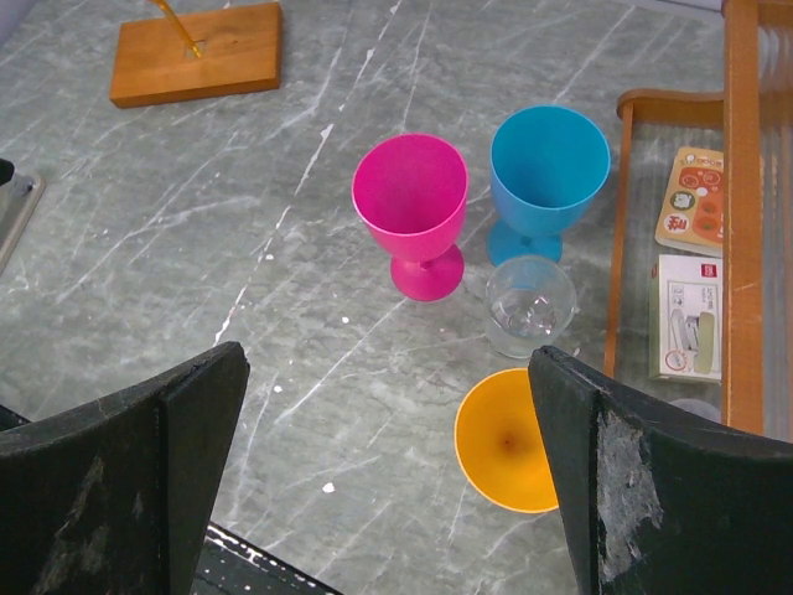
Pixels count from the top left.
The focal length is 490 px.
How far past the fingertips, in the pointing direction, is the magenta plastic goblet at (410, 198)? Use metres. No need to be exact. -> 0.24 metres
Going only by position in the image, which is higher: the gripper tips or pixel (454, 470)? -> The gripper tips
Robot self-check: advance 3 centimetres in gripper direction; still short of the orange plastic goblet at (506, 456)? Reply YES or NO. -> YES
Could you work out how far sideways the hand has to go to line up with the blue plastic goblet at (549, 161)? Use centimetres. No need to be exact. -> 12 centimetres to the right
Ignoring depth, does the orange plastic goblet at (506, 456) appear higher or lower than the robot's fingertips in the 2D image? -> Lower
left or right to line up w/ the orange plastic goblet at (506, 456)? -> Right
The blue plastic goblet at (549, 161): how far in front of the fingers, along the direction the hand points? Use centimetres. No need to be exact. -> 25 centimetres
